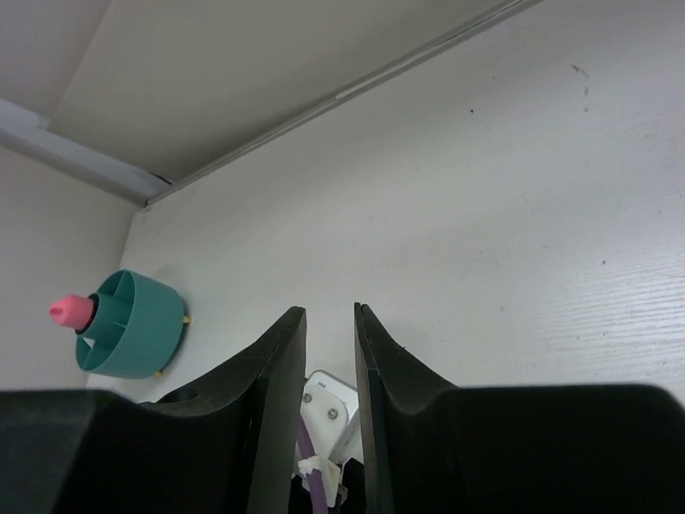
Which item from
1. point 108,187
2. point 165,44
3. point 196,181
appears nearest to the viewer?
point 165,44

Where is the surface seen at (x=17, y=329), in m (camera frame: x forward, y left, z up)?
(0.700, 0.547, -0.116)

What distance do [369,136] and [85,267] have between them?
2.029 ft

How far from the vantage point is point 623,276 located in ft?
1.05

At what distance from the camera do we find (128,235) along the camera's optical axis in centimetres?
87.2

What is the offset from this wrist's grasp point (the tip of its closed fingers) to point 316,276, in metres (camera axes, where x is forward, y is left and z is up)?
(0.361, 0.029, -0.001)

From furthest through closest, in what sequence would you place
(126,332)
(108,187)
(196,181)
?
(108,187)
(196,181)
(126,332)

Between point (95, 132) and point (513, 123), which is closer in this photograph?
point (513, 123)

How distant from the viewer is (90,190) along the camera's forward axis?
85.8 cm

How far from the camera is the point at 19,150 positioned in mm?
776

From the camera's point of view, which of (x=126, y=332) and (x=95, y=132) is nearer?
(x=126, y=332)

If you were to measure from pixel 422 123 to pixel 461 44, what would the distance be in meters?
0.12

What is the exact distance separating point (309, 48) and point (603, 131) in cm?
38.9

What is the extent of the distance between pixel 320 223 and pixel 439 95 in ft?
0.69

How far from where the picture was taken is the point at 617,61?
0.39 metres

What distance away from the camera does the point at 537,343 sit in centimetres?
33.8

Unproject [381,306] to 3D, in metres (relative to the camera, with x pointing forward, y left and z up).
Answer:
(0.439, -0.038, -0.049)

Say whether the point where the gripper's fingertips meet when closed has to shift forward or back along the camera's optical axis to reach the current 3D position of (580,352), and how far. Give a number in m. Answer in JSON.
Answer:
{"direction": "forward", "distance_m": 0.168}

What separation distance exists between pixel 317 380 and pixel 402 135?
1.166 feet

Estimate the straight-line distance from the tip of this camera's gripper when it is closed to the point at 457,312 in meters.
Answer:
0.26

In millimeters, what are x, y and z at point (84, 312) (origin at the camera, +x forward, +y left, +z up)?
(545, 339, -68)

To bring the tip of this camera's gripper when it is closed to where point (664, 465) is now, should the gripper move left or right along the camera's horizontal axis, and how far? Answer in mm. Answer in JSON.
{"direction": "right", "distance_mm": 28}

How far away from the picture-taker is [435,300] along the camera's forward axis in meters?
0.41

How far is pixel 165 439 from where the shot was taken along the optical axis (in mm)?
45

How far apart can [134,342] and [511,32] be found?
23.29 inches

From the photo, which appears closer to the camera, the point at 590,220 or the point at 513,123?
the point at 590,220

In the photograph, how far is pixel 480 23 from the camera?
0.52 metres
